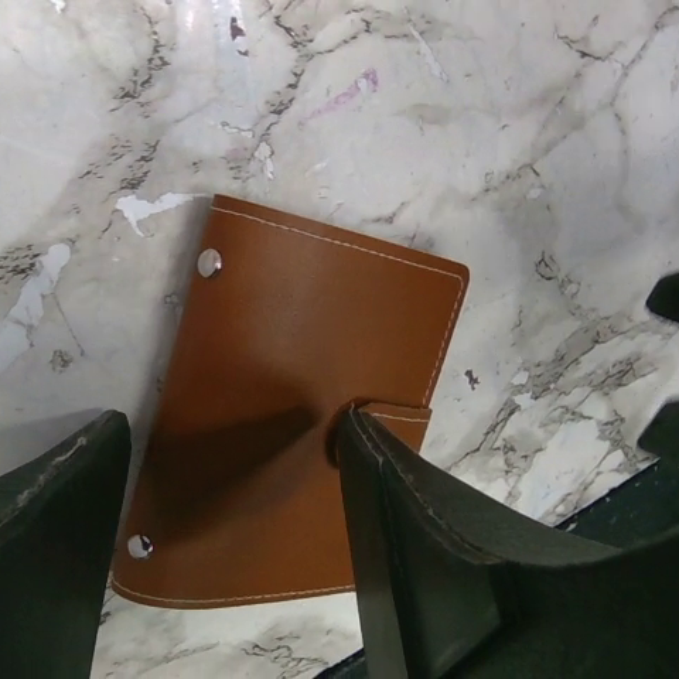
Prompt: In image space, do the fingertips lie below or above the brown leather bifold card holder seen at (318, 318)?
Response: In the frame, the fingertips are below the brown leather bifold card holder seen at (318, 318).

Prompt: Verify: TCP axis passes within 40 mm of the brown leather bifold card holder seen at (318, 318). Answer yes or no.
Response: yes

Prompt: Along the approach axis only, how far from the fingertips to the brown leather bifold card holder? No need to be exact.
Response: Something like 25 mm.

